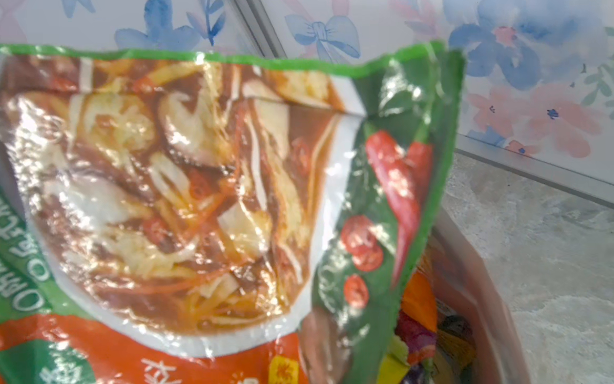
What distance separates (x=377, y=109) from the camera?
7.0 centimetres

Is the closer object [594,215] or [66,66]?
[66,66]

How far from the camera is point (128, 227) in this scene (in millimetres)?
94

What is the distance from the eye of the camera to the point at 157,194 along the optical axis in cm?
9.2

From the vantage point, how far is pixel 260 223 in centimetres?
8.5

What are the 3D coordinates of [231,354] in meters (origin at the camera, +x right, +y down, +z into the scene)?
(-0.020, 0.040, 0.091)

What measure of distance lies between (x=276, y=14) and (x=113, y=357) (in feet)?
1.877

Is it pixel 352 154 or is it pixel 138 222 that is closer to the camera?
pixel 352 154

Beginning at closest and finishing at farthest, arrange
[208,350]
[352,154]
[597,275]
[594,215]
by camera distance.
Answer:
[352,154] < [208,350] < [597,275] < [594,215]

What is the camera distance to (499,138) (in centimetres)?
45.4

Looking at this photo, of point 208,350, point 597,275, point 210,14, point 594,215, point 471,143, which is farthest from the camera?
point 210,14

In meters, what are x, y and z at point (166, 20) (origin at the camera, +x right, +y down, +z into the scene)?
(-0.191, -0.219, 0.528)

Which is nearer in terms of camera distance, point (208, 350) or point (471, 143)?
point (208, 350)

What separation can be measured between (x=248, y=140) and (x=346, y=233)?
0.103 feet

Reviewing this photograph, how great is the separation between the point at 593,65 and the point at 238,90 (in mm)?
376

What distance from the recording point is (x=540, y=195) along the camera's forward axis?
15.49 inches

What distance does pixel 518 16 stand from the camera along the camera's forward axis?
13.15 inches

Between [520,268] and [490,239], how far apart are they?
0.044 metres

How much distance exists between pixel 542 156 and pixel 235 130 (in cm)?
46.5

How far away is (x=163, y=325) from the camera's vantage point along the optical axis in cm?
9.4

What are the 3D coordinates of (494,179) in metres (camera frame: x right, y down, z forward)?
(0.233, -0.013, 0.423)

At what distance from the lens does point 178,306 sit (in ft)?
0.305
